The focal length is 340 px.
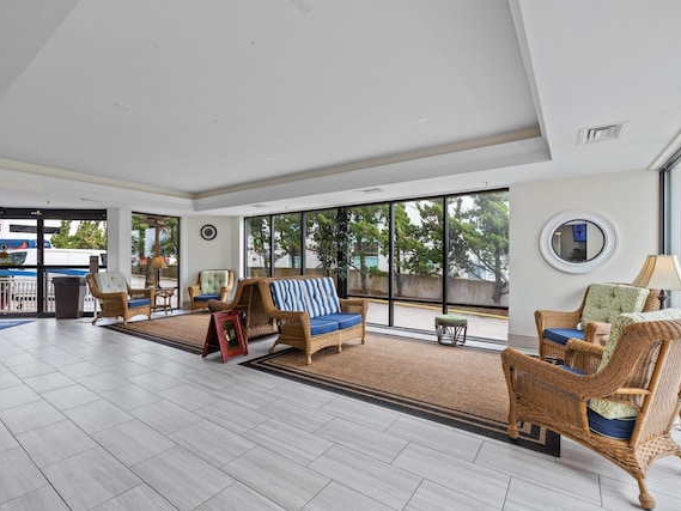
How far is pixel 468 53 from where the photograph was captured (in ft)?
7.64

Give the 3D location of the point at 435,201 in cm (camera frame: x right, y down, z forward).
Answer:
(165, -93, 585)

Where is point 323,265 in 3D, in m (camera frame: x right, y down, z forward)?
(-0.36, 0.21, 7.29)

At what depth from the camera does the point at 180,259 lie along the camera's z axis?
27.7ft

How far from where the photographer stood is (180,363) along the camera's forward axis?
408 centimetres

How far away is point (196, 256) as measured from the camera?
28.3 feet

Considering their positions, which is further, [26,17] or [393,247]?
[393,247]

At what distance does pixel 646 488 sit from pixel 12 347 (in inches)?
269

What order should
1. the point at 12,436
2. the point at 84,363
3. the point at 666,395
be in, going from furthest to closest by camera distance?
1. the point at 84,363
2. the point at 12,436
3. the point at 666,395

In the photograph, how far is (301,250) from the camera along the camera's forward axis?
25.9 ft

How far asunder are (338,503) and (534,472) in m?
1.21

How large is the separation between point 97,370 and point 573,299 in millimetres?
5880

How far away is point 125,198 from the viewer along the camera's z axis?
6348mm

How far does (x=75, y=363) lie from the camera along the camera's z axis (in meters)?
4.04

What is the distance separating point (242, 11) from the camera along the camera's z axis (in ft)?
6.40

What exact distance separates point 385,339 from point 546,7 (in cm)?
451

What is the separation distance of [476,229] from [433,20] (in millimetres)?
3952

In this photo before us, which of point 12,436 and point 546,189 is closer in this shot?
point 12,436

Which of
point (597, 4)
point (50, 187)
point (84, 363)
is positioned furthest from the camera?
point (50, 187)

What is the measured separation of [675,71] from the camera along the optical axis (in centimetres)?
196

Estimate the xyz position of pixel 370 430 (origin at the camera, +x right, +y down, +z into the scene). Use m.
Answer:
(0.22, 1.31, 2.52)

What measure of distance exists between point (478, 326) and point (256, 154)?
4.35m
